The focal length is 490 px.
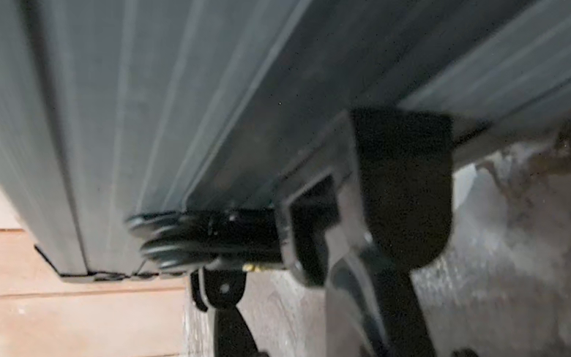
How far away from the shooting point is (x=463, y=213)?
113mm

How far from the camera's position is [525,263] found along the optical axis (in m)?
0.094

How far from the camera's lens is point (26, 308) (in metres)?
0.611

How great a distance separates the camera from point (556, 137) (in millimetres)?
85

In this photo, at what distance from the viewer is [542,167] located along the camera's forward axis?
0.089 meters

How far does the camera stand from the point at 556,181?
0.281 ft

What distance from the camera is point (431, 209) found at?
0.239 ft

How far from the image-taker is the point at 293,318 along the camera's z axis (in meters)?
0.229
